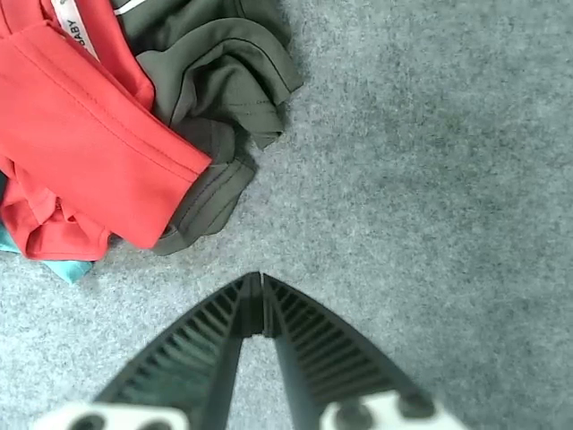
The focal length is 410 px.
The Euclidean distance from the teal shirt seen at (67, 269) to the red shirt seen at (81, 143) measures 4 inches.
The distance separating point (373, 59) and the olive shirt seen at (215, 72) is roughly 3 inches.
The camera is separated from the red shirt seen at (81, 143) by 7 inches.
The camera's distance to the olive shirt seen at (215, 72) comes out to 8 inches.
